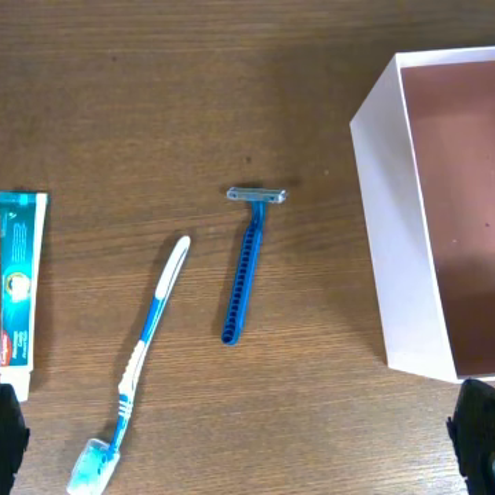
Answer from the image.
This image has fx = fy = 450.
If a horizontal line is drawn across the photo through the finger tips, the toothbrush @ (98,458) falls below it.
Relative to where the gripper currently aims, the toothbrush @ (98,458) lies 9 centimetres left and 18 centimetres down.
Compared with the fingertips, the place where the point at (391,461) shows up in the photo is lower.
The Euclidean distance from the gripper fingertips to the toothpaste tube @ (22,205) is 28 centimetres.
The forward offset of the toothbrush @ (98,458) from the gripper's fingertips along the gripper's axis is 13 centimetres.
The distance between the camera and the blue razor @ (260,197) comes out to 33 centimetres.
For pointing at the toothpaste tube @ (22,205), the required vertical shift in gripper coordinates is down.
